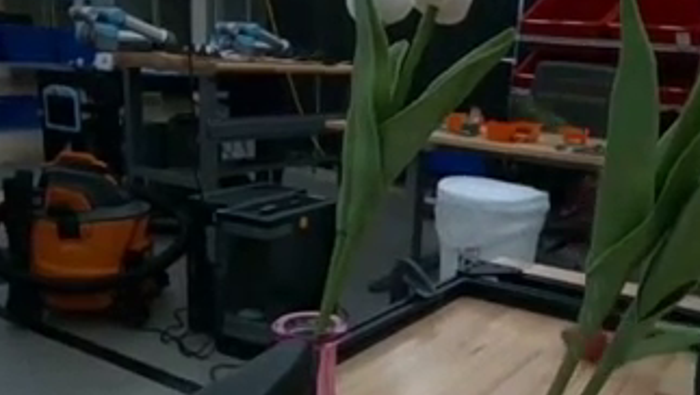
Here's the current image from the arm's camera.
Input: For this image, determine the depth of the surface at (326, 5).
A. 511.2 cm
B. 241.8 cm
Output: A
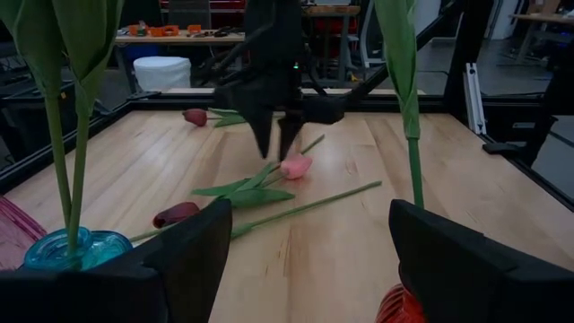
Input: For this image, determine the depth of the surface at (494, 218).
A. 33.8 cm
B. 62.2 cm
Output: A
